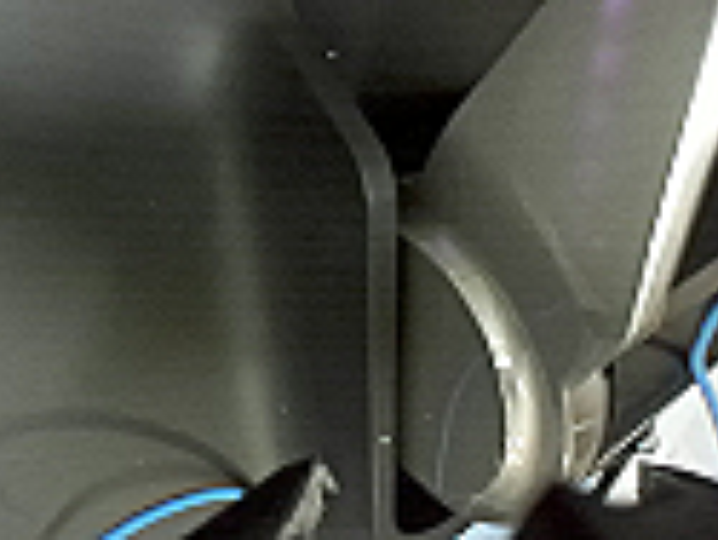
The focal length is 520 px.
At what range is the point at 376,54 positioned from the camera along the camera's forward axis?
0.698 ft

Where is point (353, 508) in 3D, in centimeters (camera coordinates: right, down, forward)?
(-0.2, 9.4, 19.9)

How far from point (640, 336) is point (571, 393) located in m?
0.025

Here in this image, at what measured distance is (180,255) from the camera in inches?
6.35

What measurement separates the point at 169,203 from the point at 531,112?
104mm

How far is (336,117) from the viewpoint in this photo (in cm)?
14.3

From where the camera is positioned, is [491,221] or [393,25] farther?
[393,25]

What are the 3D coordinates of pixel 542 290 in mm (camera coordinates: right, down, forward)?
(48, 5, 131)

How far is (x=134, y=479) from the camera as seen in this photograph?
171mm

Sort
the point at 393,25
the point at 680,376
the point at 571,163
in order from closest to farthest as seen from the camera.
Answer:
the point at 571,163
the point at 680,376
the point at 393,25

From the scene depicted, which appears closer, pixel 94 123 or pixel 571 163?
pixel 571 163

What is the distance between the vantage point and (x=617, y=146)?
11.0 cm

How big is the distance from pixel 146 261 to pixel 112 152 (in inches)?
1.27

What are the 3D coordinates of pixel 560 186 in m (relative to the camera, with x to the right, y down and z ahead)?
(0.048, -0.020, 0.121)

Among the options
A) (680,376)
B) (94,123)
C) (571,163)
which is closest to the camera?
(571,163)

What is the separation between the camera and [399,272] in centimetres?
16.4

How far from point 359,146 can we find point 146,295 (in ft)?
0.257

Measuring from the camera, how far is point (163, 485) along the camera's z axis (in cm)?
17.6

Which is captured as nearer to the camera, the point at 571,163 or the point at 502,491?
the point at 571,163

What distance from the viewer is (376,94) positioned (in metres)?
0.218

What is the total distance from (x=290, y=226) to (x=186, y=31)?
0.061 metres

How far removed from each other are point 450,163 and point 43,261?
11.4 cm

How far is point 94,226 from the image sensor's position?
0.481 feet
